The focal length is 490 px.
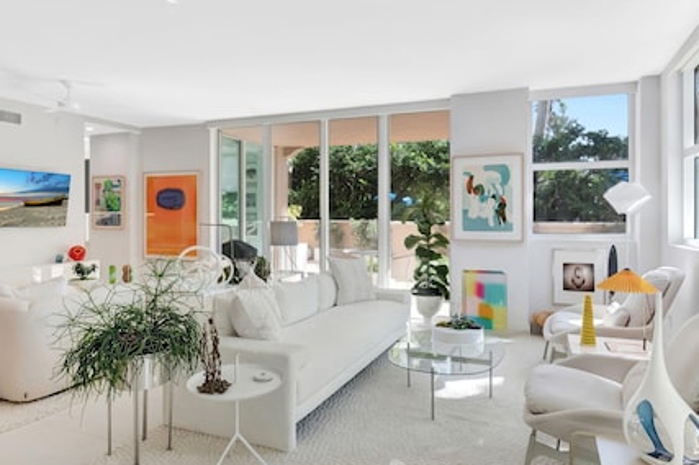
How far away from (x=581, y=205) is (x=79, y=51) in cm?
517

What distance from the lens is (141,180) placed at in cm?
761

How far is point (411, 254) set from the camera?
6269 mm

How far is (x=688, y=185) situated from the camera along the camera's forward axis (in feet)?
14.4

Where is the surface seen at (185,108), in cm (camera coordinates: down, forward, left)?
(-158, 636, 210)

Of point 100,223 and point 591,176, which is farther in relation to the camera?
point 100,223

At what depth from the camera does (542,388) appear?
2345 millimetres

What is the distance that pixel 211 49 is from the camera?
4191 millimetres

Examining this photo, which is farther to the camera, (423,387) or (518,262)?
(518,262)

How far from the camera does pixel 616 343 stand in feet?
10.4

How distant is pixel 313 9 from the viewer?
3401mm

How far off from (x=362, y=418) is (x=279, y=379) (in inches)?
35.5

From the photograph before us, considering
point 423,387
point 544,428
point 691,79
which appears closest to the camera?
point 544,428

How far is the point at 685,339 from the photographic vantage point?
2.15 meters

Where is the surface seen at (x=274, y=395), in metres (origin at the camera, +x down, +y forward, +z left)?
(0.87, 2.58, 0.40)

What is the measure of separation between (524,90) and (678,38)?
1597 millimetres

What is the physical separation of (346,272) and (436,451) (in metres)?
2.26

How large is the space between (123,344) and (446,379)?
96.1 inches

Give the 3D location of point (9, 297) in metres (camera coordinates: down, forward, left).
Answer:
(0.44, 3.34, 2.32)

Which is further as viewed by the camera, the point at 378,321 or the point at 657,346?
the point at 378,321

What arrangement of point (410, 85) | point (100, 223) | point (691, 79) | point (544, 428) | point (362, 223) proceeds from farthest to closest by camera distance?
point (100, 223) → point (362, 223) → point (410, 85) → point (691, 79) → point (544, 428)

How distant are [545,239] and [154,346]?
453 centimetres

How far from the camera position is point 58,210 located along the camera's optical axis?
6248mm
